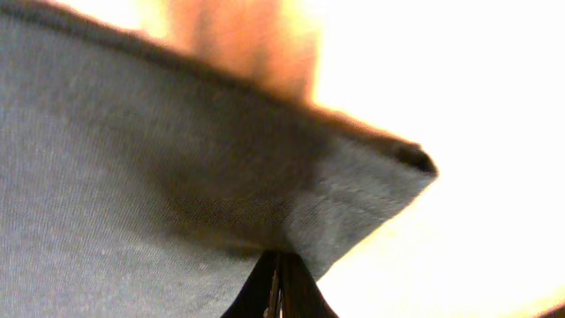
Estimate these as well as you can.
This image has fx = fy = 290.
Of point (452, 279) and point (218, 203), the camera is closer to point (218, 203).
The picture puts point (516, 269) at a depth of 10.9 cm.
Point (186, 183) sits 7.7 cm from the camera.
As the crow flies, point (218, 203) to point (186, 183) is 1.1 cm.
